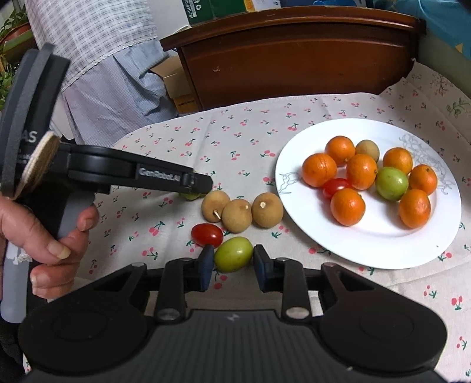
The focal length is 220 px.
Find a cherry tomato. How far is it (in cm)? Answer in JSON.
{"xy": [207, 234], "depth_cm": 18.2}
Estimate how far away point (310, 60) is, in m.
0.312
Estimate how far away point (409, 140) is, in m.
0.199
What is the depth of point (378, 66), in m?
0.270
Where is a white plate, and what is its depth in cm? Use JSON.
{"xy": [382, 250], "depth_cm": 13.3}
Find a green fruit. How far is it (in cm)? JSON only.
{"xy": [391, 179], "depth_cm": 15.2}
